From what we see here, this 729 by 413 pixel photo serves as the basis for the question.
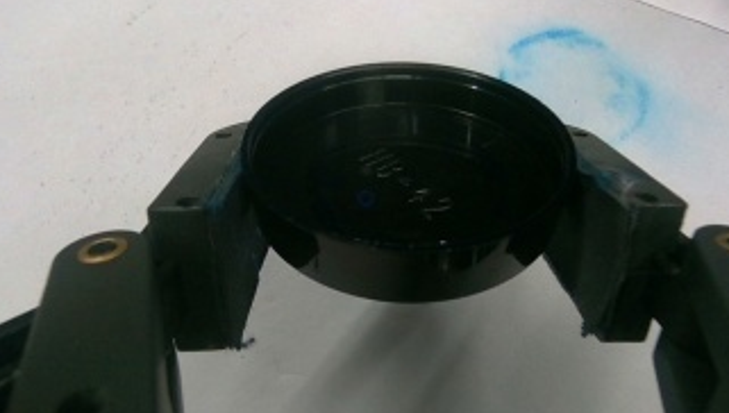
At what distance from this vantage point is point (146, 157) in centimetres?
16.5

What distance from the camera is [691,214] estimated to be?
0.13 meters

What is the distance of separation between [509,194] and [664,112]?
0.08 metres

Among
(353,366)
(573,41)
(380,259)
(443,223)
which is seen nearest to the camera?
(380,259)

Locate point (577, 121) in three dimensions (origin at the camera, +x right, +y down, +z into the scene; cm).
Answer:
(6.5, -2.6, 14.8)

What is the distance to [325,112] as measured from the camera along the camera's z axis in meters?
0.10

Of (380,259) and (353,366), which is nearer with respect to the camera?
(380,259)

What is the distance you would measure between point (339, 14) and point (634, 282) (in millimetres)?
144

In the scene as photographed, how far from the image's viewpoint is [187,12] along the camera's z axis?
0.635ft

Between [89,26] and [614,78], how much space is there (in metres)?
0.20

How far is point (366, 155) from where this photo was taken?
10.2cm

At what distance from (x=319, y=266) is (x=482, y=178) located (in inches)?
1.56

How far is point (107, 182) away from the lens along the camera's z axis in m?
0.16

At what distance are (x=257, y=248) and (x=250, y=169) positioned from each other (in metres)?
0.02

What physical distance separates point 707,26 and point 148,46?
198 millimetres

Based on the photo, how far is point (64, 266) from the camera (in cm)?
7.0

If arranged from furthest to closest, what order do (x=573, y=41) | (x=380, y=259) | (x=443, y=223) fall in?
(x=573, y=41) → (x=443, y=223) → (x=380, y=259)

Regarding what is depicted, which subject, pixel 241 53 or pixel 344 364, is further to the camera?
pixel 241 53

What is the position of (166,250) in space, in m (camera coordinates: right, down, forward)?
(-0.030, 0.007, 0.075)

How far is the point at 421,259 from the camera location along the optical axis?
0.235ft

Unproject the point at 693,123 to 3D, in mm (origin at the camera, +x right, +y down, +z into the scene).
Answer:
(97, -25, 143)

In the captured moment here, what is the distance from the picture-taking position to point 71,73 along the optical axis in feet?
0.62

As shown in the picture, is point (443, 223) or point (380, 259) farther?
point (443, 223)
